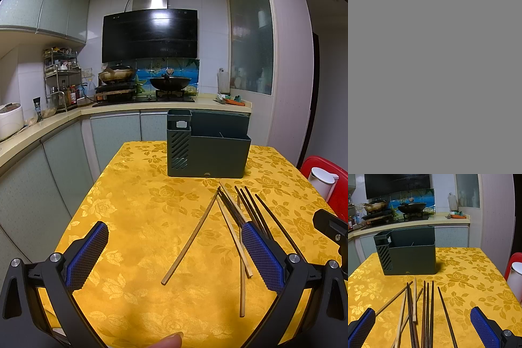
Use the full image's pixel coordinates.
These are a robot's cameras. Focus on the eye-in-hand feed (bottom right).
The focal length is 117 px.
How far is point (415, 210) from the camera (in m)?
1.09
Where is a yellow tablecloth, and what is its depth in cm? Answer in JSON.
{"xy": [471, 285], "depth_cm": 35.5}
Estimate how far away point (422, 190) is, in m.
1.22
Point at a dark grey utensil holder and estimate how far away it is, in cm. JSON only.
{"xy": [408, 250], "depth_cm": 38.0}
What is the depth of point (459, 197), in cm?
115.8
